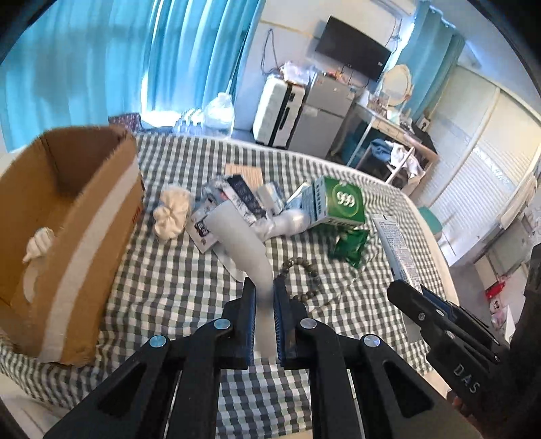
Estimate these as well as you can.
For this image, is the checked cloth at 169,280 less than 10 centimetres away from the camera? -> no
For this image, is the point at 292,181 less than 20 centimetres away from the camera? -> no
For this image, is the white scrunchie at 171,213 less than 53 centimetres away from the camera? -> yes
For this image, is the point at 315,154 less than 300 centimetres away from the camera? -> yes
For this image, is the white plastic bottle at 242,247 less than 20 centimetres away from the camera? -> yes
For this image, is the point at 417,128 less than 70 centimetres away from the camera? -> no
